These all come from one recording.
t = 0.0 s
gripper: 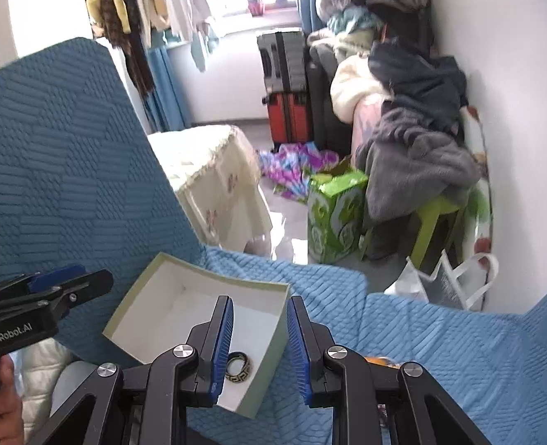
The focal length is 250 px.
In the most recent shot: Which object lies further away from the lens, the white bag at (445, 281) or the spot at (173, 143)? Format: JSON {"estimate": "spot at (173, 143)"}
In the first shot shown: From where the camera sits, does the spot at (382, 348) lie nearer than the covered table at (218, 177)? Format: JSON {"estimate": true}
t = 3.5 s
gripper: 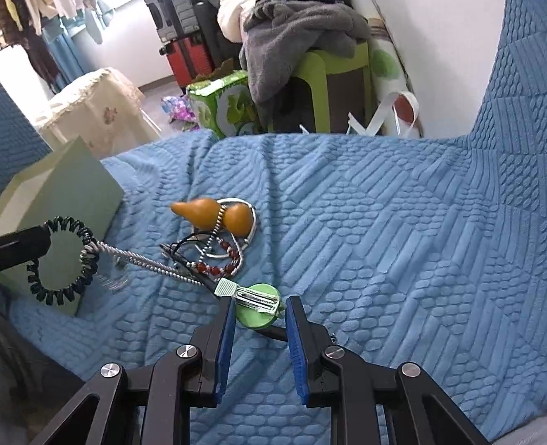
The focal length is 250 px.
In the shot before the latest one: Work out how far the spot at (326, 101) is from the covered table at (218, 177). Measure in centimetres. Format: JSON {"estimate_cm": 89.8}
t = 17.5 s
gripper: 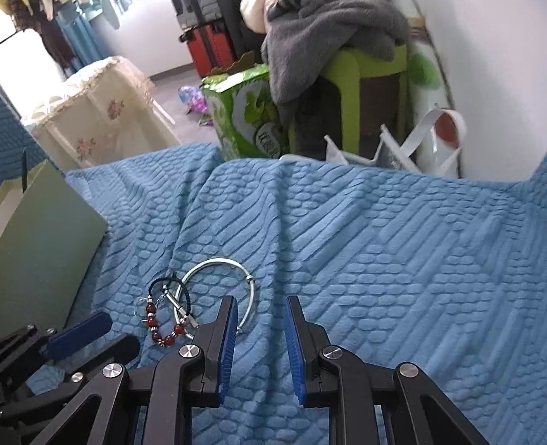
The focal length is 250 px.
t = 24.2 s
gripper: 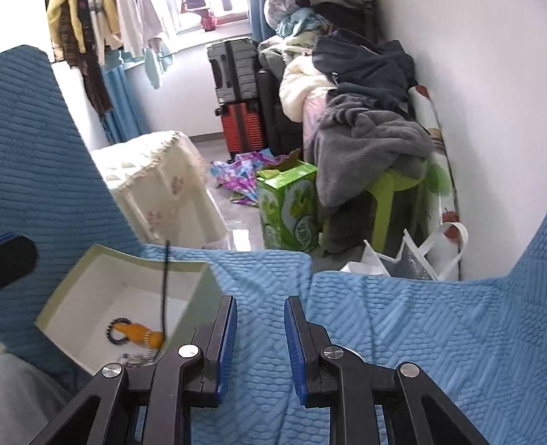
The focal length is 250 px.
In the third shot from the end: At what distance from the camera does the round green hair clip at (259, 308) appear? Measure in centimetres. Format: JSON {"estimate_cm": 11.2}
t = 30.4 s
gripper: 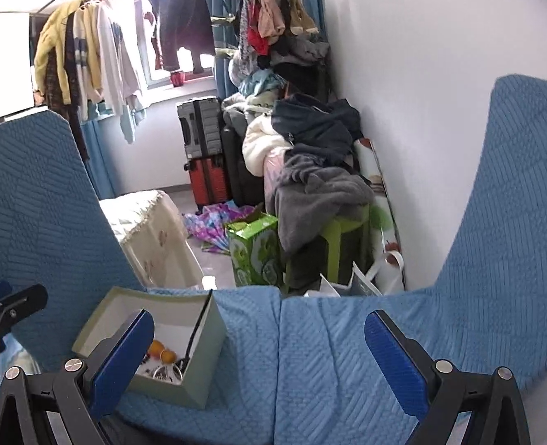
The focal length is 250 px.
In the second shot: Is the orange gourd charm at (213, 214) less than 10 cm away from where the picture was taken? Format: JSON {"estimate": false}
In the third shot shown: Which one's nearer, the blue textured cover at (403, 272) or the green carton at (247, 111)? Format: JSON {"estimate": "blue textured cover"}
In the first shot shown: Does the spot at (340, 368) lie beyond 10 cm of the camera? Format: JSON {"estimate": false}
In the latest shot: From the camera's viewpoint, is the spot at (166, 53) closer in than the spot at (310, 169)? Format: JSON {"estimate": false}
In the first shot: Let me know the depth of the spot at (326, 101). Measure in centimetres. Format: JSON {"estimate_cm": 123.9}
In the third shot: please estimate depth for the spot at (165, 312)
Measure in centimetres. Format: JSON {"estimate_cm": 17.0}
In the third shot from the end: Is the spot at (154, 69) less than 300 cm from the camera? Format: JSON {"estimate": true}
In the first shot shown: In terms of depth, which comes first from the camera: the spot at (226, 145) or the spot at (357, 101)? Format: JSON {"estimate": "spot at (226, 145)"}
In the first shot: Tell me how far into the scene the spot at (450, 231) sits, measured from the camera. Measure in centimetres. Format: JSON {"estimate_cm": 70.4}
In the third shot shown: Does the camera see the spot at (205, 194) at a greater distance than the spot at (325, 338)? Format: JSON {"estimate": true}
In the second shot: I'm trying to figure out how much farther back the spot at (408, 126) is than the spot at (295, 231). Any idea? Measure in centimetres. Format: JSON {"estimate_cm": 29.4}
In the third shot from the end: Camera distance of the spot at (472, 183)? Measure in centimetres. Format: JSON {"estimate_cm": 20.6}
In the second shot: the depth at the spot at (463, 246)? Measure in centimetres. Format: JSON {"estimate_cm": 18.9}
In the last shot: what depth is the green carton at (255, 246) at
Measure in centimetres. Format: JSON {"estimate_cm": 91.8}
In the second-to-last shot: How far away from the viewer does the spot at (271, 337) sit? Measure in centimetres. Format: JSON {"estimate_cm": 30.4}
